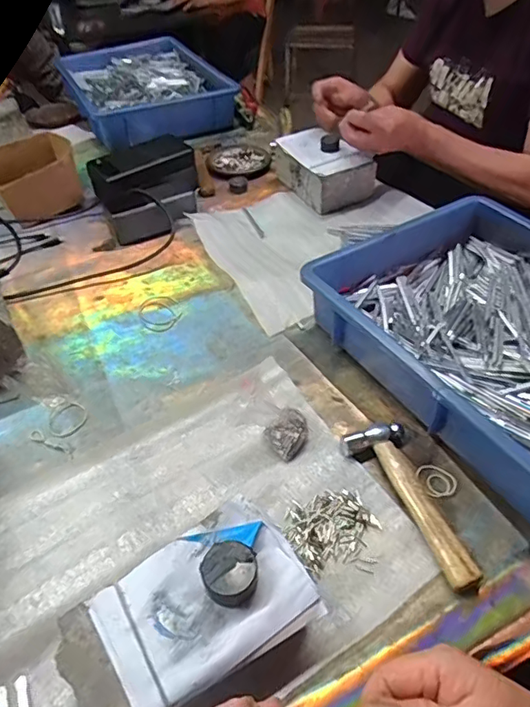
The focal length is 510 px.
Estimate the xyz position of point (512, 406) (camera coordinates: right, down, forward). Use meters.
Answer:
(0.222, 0.048, 0.460)

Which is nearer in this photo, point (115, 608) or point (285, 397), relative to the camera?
point (115, 608)

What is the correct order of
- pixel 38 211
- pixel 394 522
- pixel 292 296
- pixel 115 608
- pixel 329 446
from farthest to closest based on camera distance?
pixel 38 211
pixel 292 296
pixel 329 446
pixel 394 522
pixel 115 608

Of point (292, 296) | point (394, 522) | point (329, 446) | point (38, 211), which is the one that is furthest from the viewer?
point (38, 211)

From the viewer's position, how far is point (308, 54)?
81.48 inches

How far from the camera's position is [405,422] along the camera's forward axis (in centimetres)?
51.0

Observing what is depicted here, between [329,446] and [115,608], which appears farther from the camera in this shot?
[329,446]

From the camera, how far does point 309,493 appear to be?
0.454 m

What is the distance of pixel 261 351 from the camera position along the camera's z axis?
581 mm

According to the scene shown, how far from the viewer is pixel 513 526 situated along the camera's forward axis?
426 millimetres

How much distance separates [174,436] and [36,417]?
146 mm

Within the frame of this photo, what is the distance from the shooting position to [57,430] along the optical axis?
505mm

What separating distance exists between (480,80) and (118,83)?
2.316 ft

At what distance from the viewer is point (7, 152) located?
31.19 inches

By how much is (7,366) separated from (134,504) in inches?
8.82

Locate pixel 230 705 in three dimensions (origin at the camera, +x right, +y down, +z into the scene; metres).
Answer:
(-0.017, 0.175, 0.254)

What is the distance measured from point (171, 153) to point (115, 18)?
143.1 cm

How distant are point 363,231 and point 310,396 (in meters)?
0.303

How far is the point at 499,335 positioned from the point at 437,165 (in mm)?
340

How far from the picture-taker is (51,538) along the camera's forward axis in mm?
416

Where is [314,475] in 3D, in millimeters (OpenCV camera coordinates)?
(45, 111, 466)

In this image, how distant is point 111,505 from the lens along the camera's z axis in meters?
0.437

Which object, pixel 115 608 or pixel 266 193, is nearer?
pixel 115 608
